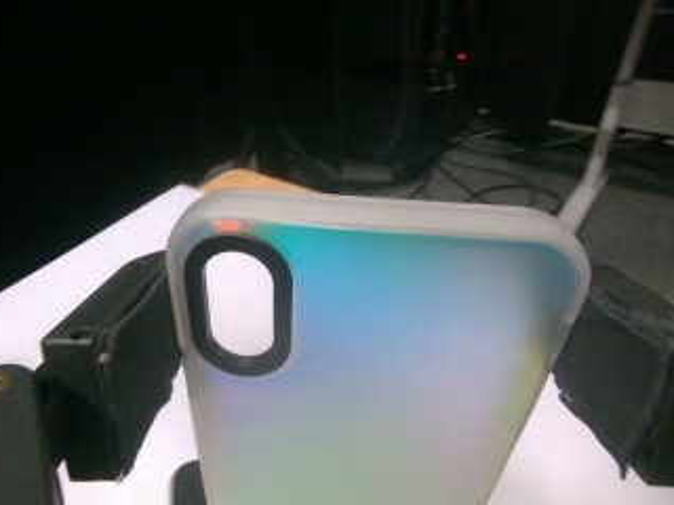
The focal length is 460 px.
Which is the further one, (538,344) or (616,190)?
(616,190)

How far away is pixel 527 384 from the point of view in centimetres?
8.5

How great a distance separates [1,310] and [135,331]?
18.75 inches

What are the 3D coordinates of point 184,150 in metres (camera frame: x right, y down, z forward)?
(-0.480, -0.321, 1.411)

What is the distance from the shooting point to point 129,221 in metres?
0.544

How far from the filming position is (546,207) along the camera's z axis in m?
1.591

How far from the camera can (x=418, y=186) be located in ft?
5.728

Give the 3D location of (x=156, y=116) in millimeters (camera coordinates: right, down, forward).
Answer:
(-517, -391, 1285)

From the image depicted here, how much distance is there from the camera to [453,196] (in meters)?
1.683

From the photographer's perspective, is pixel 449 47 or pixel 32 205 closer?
pixel 32 205

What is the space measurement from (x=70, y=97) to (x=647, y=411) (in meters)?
1.246

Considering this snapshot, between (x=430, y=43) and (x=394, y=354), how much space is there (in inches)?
73.79

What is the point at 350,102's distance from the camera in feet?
5.110

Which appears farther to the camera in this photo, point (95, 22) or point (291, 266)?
point (95, 22)

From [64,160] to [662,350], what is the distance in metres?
1.248

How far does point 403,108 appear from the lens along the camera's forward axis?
1.497 metres

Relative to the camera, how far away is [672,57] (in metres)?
1.389
